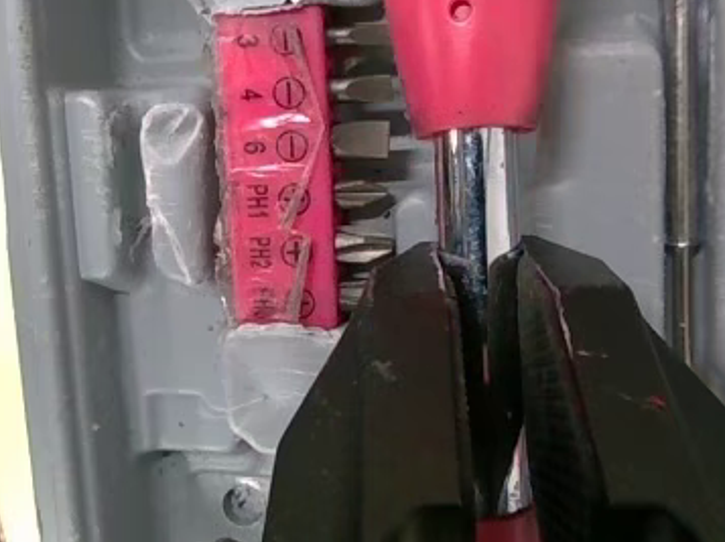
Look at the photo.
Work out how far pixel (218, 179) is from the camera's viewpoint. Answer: About 12.1 cm
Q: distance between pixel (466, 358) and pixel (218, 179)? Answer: About 4.8 cm
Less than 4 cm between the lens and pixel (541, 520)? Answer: No
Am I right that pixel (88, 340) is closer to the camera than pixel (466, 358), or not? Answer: No
